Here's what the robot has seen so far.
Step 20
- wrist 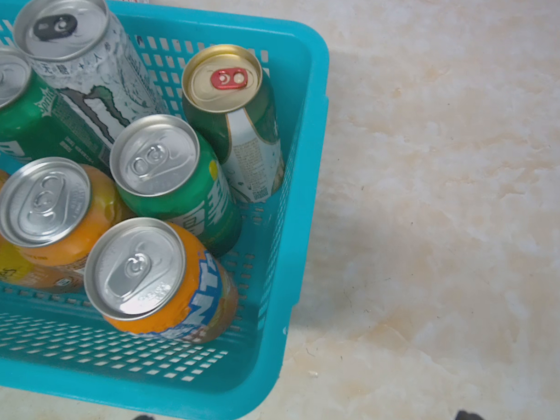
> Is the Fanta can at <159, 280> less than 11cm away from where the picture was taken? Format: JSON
{"answer": false}
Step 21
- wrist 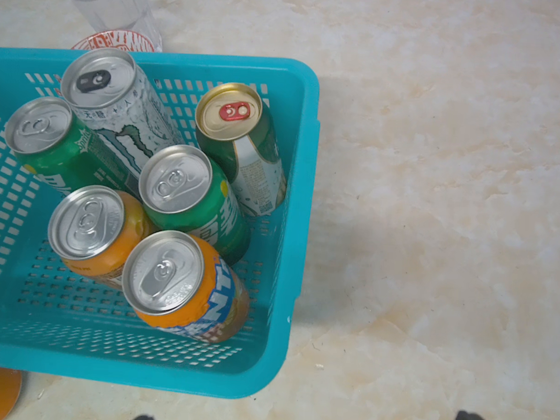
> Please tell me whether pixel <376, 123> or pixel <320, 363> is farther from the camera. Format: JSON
{"answer": "pixel <376, 123>"}
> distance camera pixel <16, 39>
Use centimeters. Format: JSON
{"answer_cm": 53.0}
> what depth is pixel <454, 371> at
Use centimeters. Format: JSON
{"answer_cm": 24.9}
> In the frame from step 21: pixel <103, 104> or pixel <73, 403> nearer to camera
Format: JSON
{"answer": "pixel <103, 104>"}
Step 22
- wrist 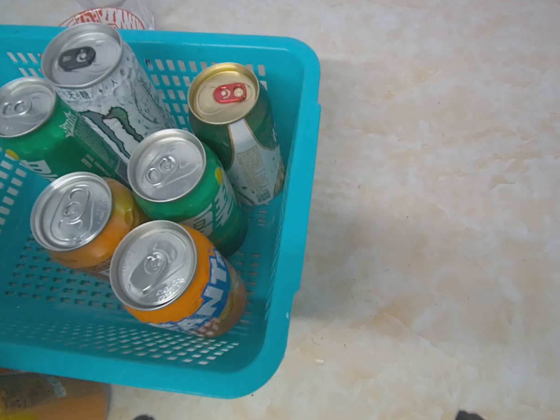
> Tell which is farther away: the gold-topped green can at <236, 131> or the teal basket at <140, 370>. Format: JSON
{"answer": "gold-topped green can"}
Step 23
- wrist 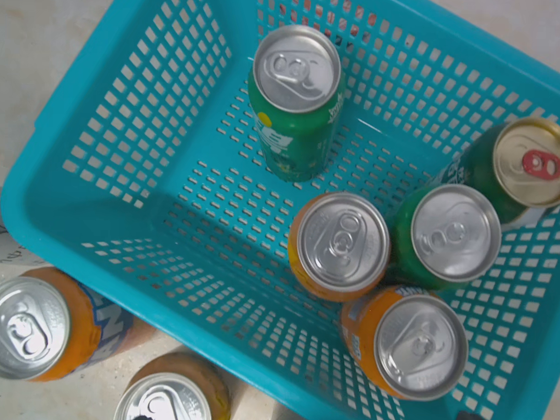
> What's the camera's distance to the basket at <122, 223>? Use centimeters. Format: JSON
{"answer_cm": 26.1}
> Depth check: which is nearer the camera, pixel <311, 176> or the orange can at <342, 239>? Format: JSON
{"answer": "orange can at <342, 239>"}
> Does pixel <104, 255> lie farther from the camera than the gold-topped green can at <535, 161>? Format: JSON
{"answer": true}
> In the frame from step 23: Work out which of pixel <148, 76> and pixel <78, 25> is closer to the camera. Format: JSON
{"answer": "pixel <148, 76>"}
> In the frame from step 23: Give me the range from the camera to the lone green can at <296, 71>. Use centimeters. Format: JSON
{"answer_cm": 19.8}
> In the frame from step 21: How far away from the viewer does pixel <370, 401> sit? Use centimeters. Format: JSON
{"answer_cm": 25.1}
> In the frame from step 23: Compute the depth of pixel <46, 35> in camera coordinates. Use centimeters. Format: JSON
{"answer_cm": 35.5}
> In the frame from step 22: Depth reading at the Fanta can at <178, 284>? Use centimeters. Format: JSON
{"answer_cm": 18.7}
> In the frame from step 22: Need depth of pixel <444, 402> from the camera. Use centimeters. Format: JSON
{"answer_cm": 23.3}
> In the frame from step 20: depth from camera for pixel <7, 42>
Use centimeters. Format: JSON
{"answer_cm": 30.4}
